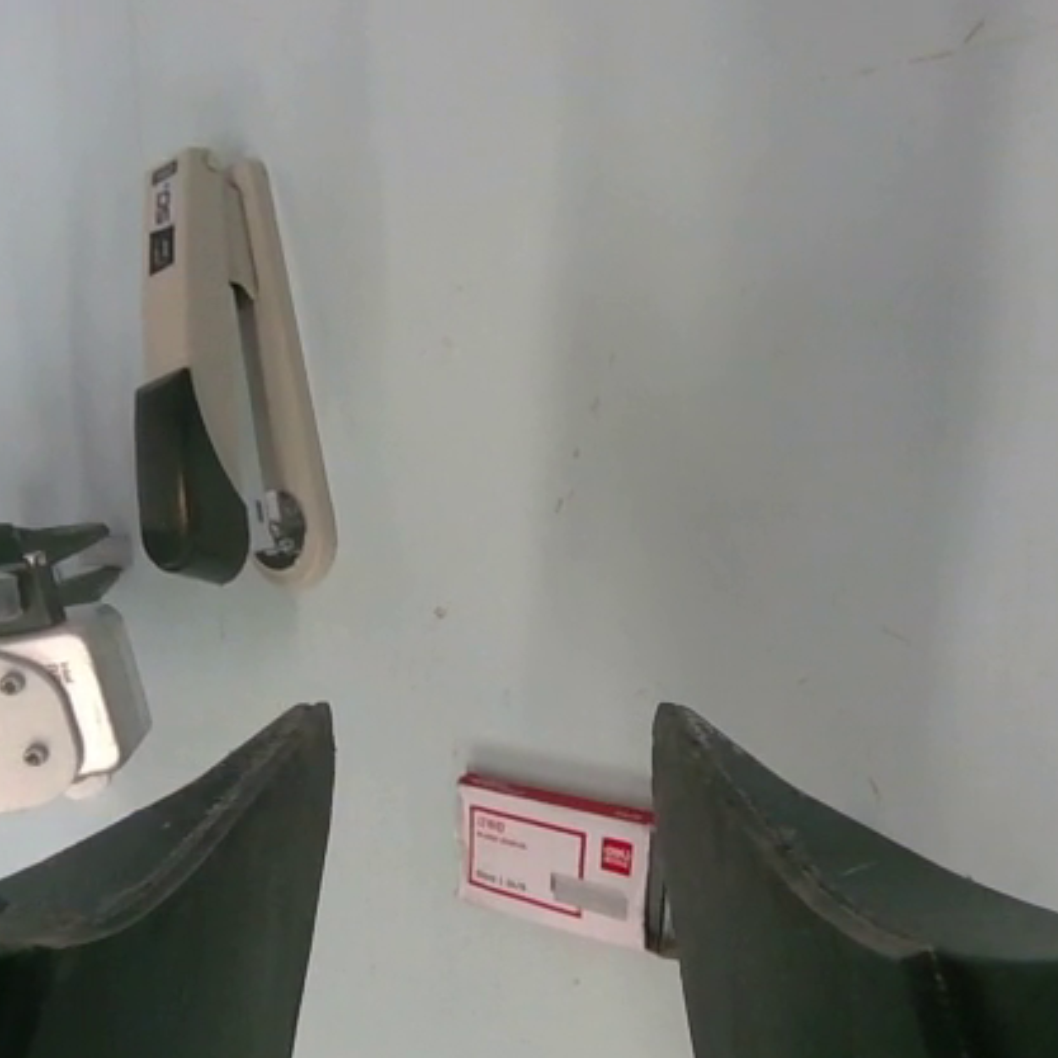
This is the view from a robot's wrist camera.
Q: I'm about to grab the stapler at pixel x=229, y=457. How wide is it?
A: The real width of the stapler at pixel x=229, y=457 is roughly 5.4 centimetres.
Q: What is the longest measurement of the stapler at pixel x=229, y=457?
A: In the real world, the longest dimension of the stapler at pixel x=229, y=457 is about 14.3 centimetres.
